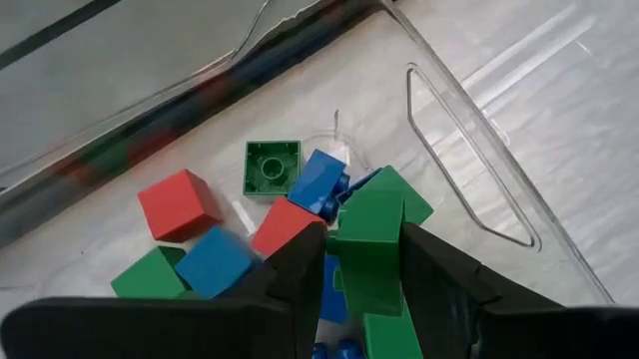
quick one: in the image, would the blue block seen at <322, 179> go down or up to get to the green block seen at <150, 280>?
down
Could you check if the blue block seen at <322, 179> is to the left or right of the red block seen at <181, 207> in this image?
right
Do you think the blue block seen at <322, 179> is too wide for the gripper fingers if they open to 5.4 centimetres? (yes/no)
no
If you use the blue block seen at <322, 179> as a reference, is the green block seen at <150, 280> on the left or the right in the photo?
left
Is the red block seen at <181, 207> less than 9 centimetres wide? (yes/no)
yes
